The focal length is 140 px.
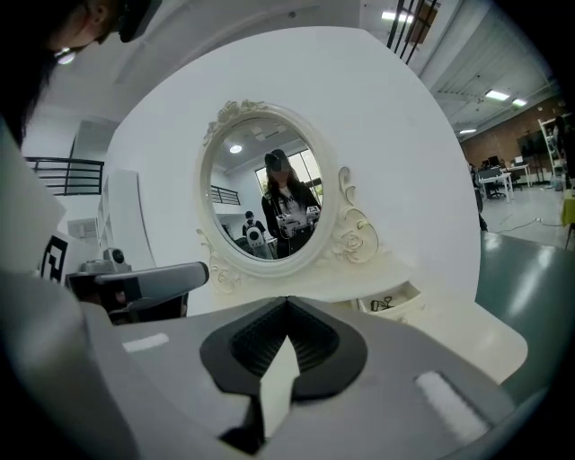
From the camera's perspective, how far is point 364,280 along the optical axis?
1.311ft

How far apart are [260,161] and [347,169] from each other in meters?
0.309

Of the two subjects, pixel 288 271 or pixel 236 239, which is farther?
pixel 236 239

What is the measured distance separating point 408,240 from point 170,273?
1.883ft

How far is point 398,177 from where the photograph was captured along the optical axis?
35.3 cm

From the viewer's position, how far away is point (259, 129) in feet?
1.460

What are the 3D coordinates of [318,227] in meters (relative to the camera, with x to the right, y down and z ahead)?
(0.095, -0.005, 0.414)

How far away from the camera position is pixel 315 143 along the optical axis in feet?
1.256

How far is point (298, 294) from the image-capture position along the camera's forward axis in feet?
1.481

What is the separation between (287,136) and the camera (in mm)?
427

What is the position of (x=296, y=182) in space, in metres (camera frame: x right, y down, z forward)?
(0.028, -0.159, 0.448)

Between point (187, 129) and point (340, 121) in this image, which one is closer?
point (340, 121)

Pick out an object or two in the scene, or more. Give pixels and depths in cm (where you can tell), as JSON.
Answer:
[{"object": "drawer", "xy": [391, 301], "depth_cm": 27.8}, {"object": "mirror", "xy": [265, 202]}]

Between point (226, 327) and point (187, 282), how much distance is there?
0.074 meters

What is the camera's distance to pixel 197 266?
10.9 centimetres

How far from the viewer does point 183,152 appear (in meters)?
0.544

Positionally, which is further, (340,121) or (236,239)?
(236,239)

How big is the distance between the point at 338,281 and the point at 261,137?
23.09 inches
